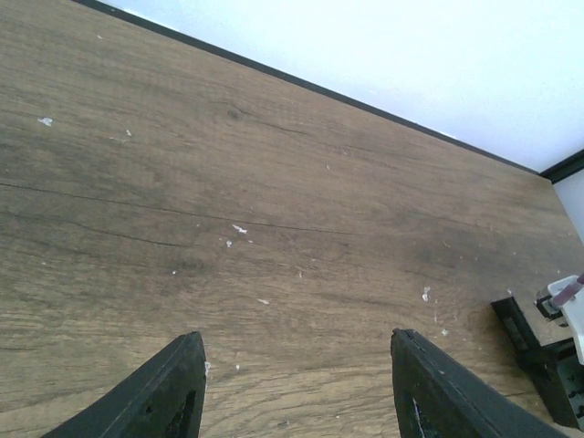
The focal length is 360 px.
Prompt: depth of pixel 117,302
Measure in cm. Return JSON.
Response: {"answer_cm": 25.7}

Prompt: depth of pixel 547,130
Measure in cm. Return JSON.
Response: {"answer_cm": 69.1}

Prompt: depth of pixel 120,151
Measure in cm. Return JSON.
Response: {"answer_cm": 31.5}

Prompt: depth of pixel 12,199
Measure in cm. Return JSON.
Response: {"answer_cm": 25.5}

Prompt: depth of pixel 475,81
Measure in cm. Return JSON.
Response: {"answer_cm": 56.5}

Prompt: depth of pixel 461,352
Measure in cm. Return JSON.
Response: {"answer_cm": 40.3}

